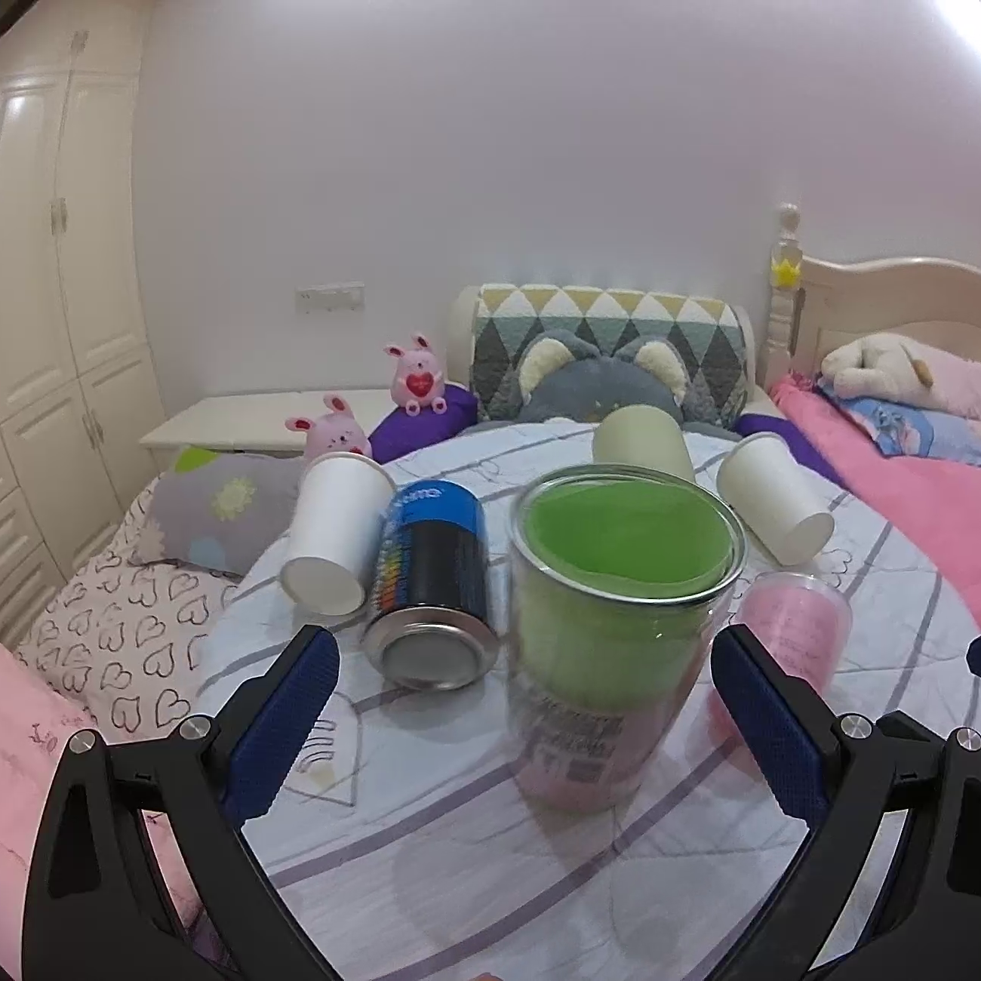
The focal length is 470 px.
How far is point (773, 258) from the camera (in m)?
0.986
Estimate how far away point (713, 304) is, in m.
1.046
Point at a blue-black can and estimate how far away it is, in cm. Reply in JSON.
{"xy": [428, 635], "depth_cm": 19.6}
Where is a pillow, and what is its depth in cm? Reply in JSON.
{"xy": [219, 508], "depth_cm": 90.9}
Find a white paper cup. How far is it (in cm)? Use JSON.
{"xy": [345, 495], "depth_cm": 27.2}
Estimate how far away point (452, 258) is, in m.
1.146
